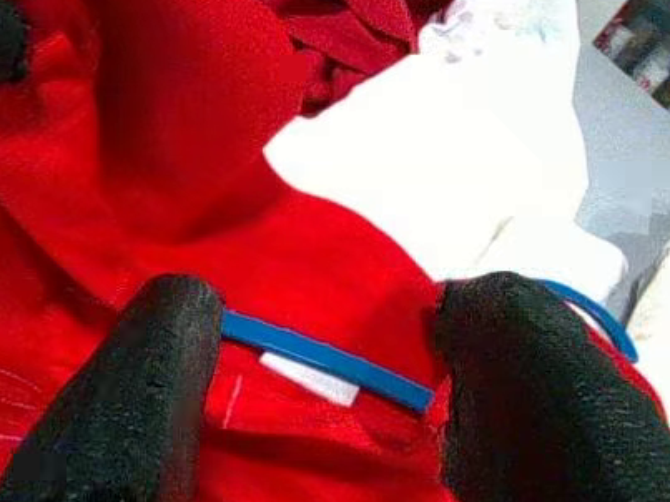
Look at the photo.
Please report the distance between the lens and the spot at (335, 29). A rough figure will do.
About 0.38 metres

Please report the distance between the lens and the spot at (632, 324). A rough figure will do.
About 0.35 metres

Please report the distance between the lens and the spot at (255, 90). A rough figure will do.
About 0.15 metres

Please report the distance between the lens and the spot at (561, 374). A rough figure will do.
About 0.07 metres

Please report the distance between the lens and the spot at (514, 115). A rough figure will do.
About 0.44 metres

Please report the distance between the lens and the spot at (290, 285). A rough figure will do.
About 0.19 metres

